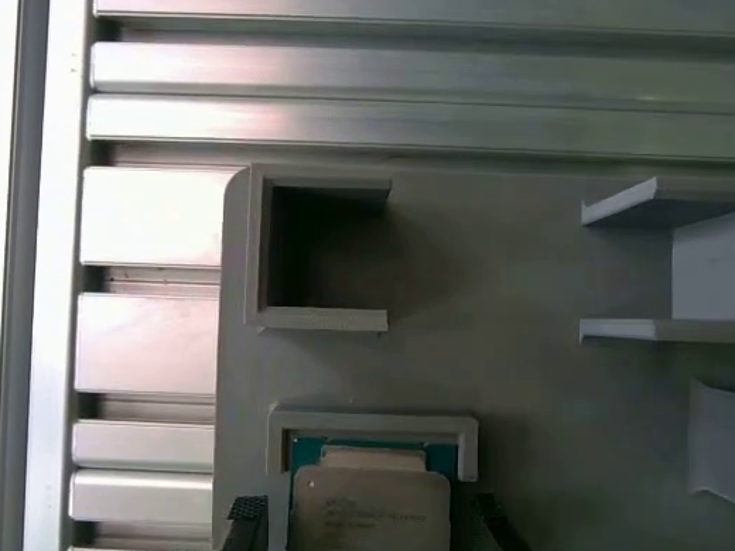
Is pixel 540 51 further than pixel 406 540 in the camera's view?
Yes

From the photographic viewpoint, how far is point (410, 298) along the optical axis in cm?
16.8

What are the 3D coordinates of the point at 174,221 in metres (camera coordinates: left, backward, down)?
(0.061, -0.173, -0.017)

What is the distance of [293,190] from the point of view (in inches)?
5.31

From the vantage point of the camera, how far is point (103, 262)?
17.1 cm

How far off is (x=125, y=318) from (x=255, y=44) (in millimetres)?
96

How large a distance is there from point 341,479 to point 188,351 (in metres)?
0.062

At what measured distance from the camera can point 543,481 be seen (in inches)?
6.54

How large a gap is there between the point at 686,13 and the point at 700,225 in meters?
0.074

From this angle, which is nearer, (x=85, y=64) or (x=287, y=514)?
(x=287, y=514)

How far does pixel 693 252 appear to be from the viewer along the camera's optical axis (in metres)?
0.163

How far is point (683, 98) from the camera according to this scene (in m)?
0.184

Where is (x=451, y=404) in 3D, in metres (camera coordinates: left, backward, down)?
(-0.025, -0.166, 0.038)

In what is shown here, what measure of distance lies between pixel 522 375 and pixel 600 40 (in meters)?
0.110

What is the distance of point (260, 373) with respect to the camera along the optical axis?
164mm

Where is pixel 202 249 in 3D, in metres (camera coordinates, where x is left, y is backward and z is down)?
(0.051, -0.173, -0.008)

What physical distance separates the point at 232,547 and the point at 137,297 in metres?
0.087

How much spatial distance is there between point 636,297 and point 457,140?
0.072m

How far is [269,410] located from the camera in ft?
0.534

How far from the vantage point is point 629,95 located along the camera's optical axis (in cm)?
18.3
